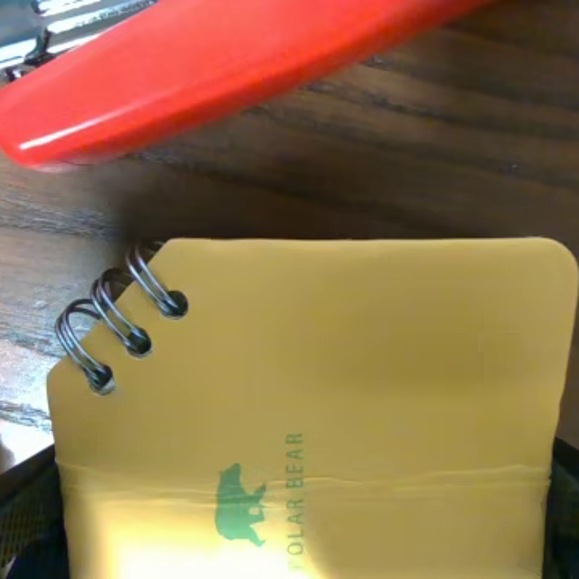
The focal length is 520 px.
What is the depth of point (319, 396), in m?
0.07
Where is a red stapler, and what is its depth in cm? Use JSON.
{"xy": [176, 61], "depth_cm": 6.8}
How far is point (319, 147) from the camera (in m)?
0.09
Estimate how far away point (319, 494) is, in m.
0.07
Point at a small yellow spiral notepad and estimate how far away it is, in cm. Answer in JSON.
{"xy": [316, 443], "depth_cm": 7.5}
